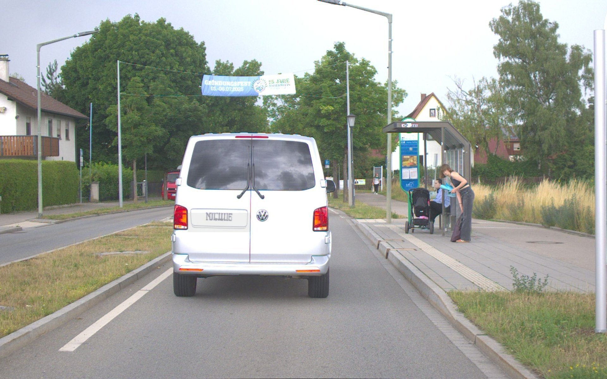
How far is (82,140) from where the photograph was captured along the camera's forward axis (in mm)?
75838

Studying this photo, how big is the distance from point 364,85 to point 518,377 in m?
47.8

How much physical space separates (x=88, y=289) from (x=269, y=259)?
2336 millimetres

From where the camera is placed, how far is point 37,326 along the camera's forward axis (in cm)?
986

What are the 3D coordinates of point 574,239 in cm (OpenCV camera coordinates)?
(617, 120, 2450)

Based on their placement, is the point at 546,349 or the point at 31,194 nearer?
the point at 546,349

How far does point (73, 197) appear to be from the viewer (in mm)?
52042

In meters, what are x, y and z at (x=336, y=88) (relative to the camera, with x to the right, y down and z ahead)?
(1.74, -4.84, 54.44)

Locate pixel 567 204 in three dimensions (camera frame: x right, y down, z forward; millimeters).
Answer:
(7894, 544, 32089)

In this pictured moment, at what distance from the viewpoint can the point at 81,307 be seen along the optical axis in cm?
1132

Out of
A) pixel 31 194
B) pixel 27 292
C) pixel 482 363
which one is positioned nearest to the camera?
pixel 482 363

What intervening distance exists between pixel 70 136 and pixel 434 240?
53393 mm

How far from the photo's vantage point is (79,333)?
10096mm

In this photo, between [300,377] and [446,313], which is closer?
[300,377]

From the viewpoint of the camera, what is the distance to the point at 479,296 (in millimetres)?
11729

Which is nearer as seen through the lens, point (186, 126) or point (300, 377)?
point (300, 377)

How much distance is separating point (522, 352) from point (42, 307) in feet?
17.2

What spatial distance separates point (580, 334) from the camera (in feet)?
28.5

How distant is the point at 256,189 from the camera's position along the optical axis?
11909mm

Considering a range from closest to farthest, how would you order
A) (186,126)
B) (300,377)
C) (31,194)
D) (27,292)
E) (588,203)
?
(300,377) → (27,292) → (588,203) → (31,194) → (186,126)

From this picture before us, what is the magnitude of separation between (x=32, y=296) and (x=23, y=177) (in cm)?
3094

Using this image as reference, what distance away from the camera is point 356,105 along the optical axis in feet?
181

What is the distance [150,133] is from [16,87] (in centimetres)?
1532
